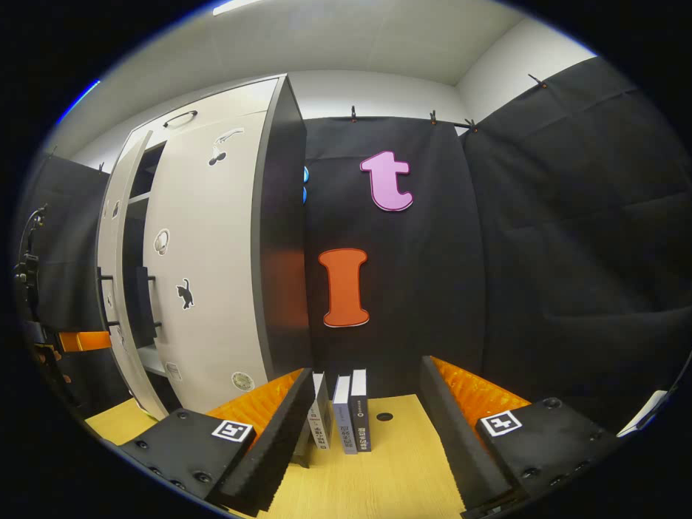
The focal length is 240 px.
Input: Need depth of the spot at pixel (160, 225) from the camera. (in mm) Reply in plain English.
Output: The spot at pixel (160, 225) is at a depth of 369 mm.
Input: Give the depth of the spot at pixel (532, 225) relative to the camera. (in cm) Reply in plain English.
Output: From where the picture was taken, the spot at pixel (532, 225) is about 64.1 cm away.
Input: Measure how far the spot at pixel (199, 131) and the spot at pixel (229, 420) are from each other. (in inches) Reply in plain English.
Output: The spot at pixel (199, 131) and the spot at pixel (229, 420) sit about 23.2 in from each other.
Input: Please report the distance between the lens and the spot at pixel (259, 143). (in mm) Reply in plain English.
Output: Seen from the camera, the spot at pixel (259, 143) lies at a depth of 382 mm.
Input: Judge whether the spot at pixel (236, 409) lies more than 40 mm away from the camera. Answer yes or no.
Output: yes
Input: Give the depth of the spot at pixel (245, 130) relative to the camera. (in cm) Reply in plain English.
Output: The distance between the lens and the spot at pixel (245, 130) is 38.3 cm.
